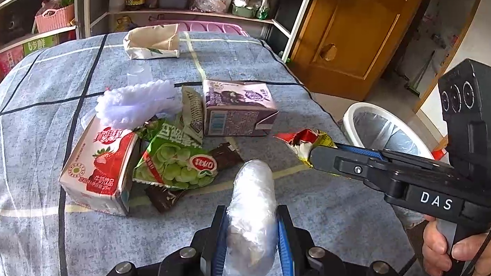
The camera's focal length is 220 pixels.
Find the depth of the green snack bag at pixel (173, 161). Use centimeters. 15 cm.
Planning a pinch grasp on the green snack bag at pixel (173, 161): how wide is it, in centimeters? 4 cm.
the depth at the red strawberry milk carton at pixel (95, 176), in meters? 0.12 m.
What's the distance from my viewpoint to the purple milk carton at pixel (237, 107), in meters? 0.19 m.
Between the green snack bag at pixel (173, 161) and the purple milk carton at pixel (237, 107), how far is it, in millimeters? 81 mm.
